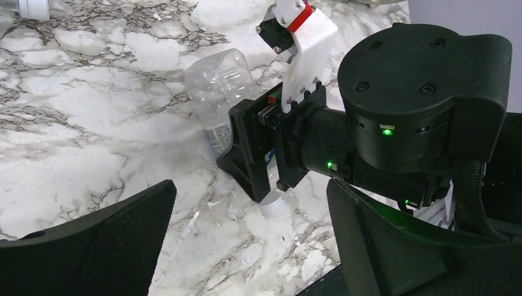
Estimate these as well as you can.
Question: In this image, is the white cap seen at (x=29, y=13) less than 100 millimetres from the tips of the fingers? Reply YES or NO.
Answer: NO

